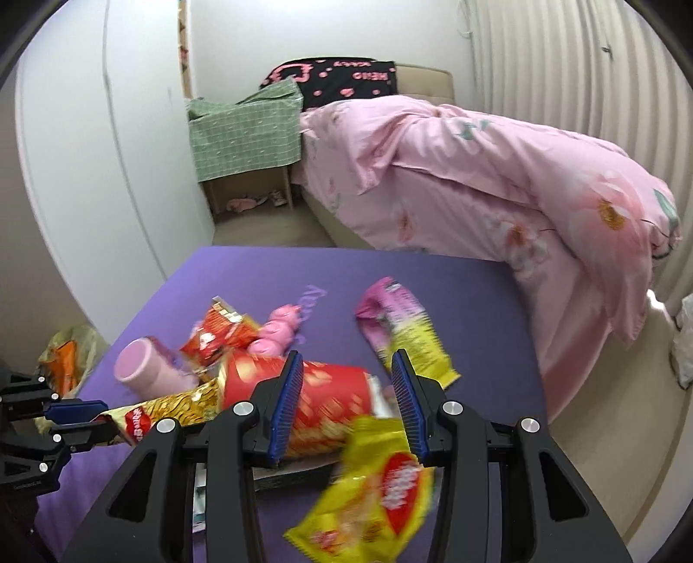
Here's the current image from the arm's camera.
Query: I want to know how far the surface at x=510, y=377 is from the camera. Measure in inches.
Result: 8.3 inches
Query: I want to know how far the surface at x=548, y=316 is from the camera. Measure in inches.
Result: 10.8 inches
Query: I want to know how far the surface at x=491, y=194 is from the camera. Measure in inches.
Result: 13.4 inches
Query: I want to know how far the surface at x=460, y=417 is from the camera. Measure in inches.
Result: 2.7 inches
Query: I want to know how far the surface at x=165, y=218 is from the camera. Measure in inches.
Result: 31.6 inches
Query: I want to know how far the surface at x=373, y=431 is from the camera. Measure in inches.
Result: 5.7 inches
